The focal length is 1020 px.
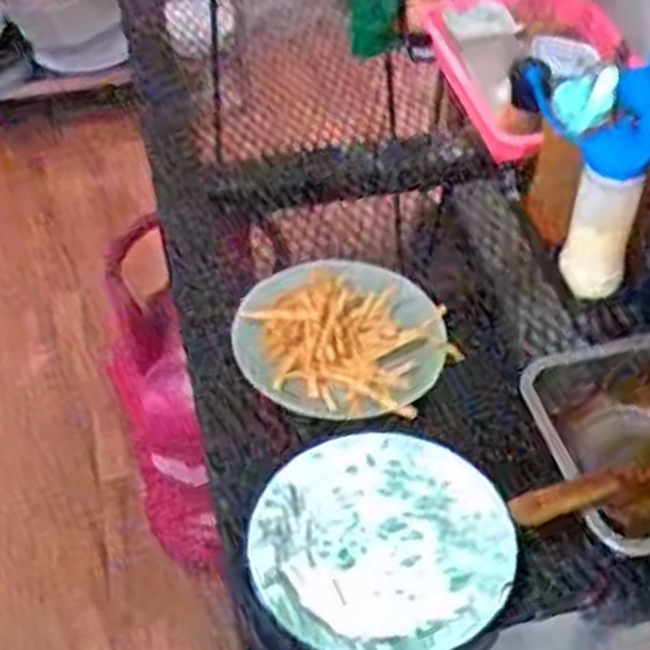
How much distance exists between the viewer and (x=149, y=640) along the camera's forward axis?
168.3 centimetres

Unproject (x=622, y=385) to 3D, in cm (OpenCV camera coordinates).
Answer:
(28.4, 5.7, 96.1)

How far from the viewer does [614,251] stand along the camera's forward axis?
1051 millimetres

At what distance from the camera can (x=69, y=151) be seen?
2.476m

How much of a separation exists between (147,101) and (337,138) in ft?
4.002

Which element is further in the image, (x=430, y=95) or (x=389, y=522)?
(x=430, y=95)

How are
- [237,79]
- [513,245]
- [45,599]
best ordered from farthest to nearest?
[237,79] → [45,599] → [513,245]

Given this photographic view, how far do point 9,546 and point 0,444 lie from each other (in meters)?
0.177

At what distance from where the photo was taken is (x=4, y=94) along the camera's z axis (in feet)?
8.004

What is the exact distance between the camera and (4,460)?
1.807 metres

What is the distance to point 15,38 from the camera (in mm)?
2343

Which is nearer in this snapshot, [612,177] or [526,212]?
[612,177]

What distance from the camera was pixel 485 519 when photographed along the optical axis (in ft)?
2.816

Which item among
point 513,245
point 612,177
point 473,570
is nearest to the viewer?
point 473,570

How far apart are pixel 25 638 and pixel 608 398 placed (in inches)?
47.77

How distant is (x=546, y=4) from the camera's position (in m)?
1.340

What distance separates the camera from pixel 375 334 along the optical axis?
1.005 meters

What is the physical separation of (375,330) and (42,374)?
1006 millimetres

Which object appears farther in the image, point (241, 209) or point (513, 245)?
point (241, 209)

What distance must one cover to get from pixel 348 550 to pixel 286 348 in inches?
9.02

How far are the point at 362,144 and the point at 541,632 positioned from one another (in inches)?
26.49

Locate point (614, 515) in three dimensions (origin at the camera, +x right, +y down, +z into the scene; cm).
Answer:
(24.4, 16.0, 84.7)

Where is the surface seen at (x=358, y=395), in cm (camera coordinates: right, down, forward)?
(3.2, 6.7, 95.8)
